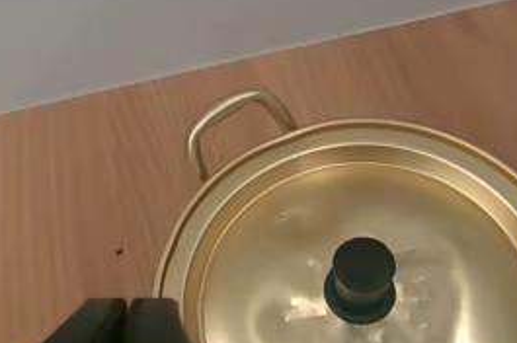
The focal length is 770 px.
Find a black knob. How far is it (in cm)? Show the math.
Pixel: (363, 281)
Edge pixels: (359, 236), (359, 324)
Span in pixels = 324 - 236 = 88 px
Actual span: about 3.5 cm
Depth = focal length * actual span / span in pixels = 770 * 3.5 / 88 = 30.6 cm
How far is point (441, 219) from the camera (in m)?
0.318
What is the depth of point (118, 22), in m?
0.442
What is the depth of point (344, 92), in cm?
45.7
